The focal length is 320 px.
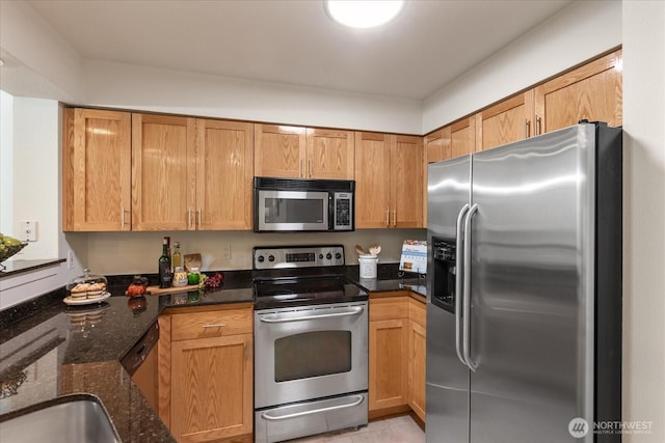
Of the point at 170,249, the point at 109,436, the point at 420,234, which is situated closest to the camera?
the point at 109,436

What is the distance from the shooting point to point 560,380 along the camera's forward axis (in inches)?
40.0

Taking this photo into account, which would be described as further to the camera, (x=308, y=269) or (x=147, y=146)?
(x=308, y=269)

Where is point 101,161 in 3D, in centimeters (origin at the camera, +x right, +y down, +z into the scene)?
(-147, -38, 205)

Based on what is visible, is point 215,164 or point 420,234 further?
point 420,234

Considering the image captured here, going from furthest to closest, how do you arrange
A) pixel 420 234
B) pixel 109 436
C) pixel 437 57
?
1. pixel 420 234
2. pixel 437 57
3. pixel 109 436

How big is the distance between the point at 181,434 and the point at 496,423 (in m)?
1.68

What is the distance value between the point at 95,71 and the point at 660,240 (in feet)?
9.32

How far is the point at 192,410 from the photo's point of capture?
188cm

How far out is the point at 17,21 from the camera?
142 cm

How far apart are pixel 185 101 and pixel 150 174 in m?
0.55

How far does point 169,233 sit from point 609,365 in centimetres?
258

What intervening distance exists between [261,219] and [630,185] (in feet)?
6.32

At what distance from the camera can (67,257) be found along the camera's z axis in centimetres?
204

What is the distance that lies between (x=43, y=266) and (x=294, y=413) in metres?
1.68

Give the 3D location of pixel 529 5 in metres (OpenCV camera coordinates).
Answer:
(0.91, -1.00, 1.50)

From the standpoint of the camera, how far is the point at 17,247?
60.2 inches

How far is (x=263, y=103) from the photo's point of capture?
7.61ft

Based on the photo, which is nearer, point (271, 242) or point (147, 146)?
point (147, 146)

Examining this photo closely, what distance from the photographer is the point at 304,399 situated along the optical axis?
2.05 meters

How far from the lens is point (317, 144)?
2465 mm

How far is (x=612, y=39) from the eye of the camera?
1.34m

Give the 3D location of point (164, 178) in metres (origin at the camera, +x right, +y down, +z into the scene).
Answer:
(-1.13, -0.29, 2.17)
